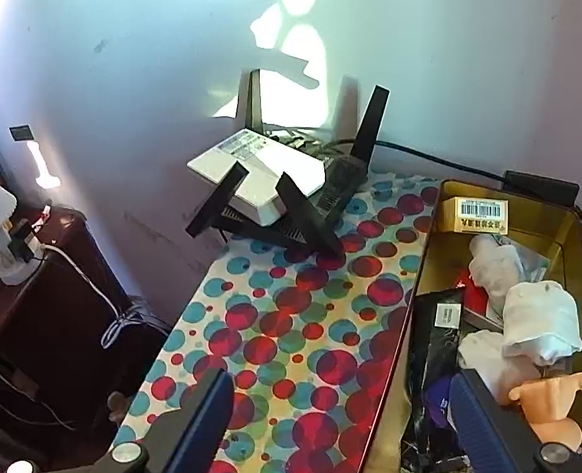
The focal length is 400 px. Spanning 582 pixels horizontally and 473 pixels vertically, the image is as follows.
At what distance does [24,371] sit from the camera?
0.713 m

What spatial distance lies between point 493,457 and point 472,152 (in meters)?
0.433

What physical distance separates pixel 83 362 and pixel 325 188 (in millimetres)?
818

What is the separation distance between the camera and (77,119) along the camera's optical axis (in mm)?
645

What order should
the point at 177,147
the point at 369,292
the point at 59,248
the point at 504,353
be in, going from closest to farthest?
the point at 504,353, the point at 369,292, the point at 177,147, the point at 59,248

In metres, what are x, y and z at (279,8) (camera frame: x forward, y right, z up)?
(0.402, -0.020, 0.262)

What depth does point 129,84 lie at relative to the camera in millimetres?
550

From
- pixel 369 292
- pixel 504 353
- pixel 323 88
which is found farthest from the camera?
pixel 323 88

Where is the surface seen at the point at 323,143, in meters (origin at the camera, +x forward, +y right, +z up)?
(0.464, 0.037, 0.111)

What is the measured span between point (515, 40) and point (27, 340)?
99.2 centimetres

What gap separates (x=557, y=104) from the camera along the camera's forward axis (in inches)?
13.69

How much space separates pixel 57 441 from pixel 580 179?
135.6cm

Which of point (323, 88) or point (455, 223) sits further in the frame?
point (323, 88)

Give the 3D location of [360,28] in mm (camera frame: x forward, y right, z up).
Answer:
(387, 69, 228)

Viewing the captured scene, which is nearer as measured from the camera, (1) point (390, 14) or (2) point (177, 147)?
(1) point (390, 14)

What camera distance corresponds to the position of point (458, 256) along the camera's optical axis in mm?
367

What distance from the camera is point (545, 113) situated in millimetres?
362

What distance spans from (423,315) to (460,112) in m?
0.249

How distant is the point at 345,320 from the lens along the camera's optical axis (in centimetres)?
33.9

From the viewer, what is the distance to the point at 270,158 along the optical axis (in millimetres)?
412

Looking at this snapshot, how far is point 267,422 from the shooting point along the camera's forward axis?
0.279 meters

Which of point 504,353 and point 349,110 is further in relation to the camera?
point 349,110

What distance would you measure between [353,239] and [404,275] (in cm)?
6.8
